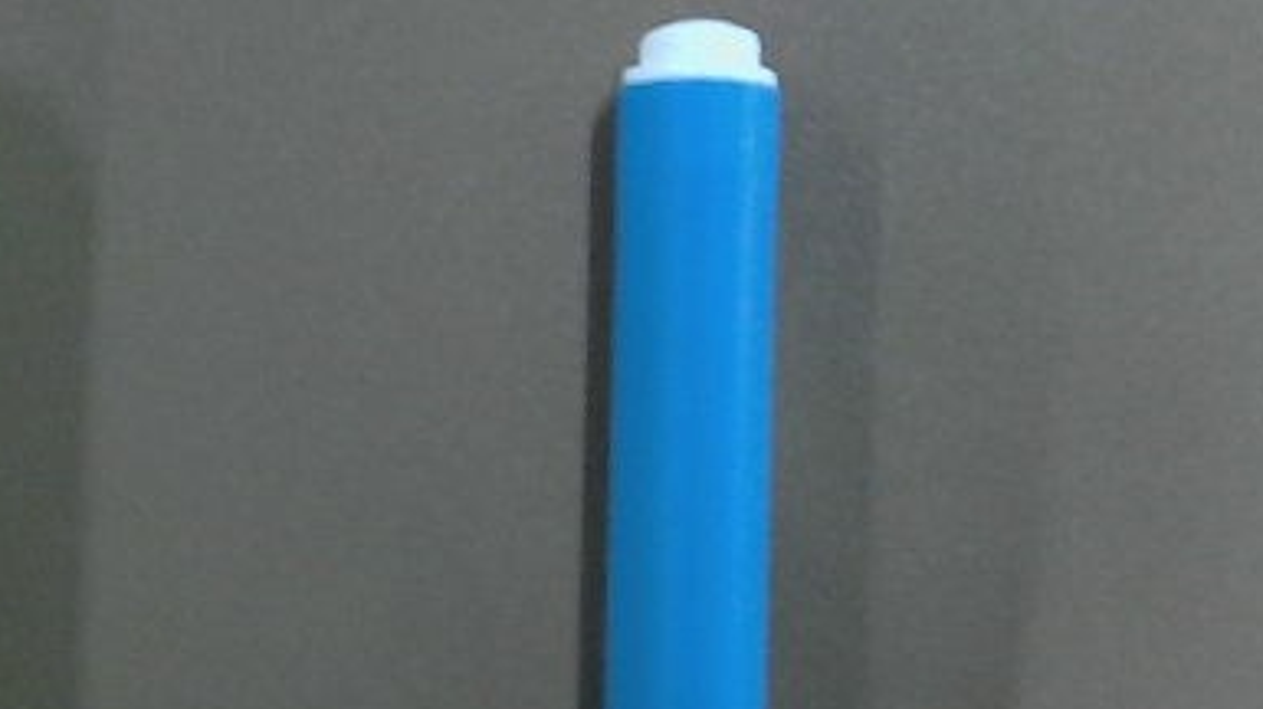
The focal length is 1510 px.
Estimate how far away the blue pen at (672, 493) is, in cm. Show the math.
Physical size ≈ 1.5 cm
Edge pixels: (611, 492), (769, 496)
Apparent size = sqrt((769 - 611)^2 + (496 - 492)^2) = 158 px
Distance = focal length * physical size / apparent size = 1510 * 1.5 / 158 = 14.3 cm
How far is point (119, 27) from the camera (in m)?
0.156
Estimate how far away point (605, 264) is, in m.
0.157
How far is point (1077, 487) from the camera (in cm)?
15.7
